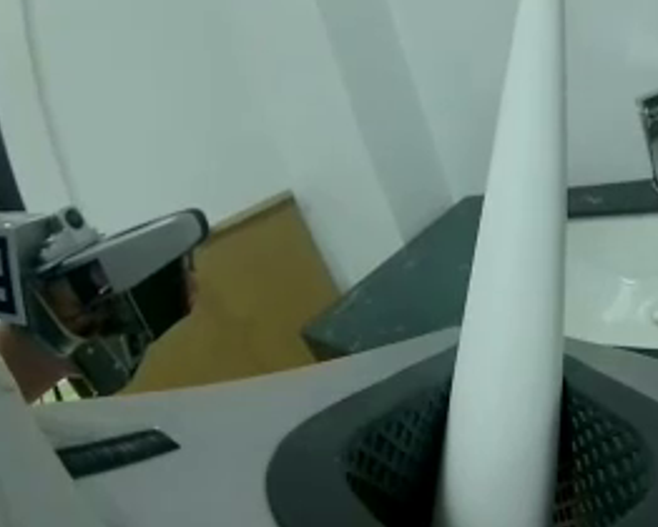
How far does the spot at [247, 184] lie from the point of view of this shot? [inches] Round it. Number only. 43
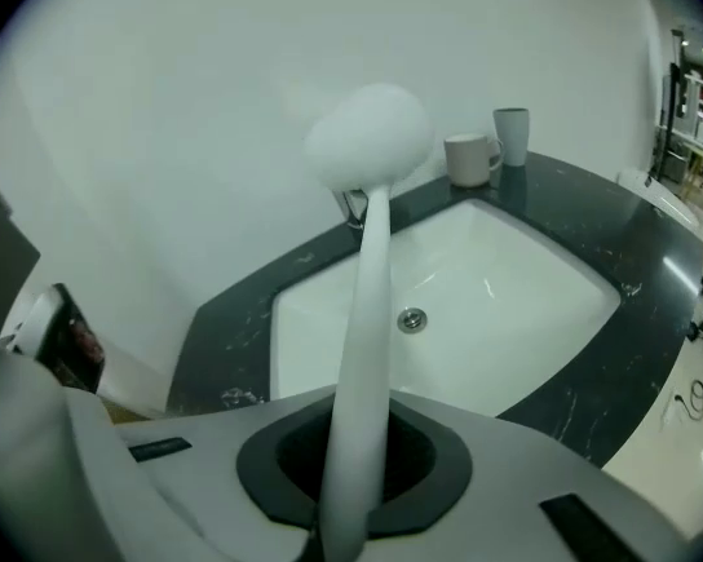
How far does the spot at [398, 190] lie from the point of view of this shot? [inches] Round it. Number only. 18
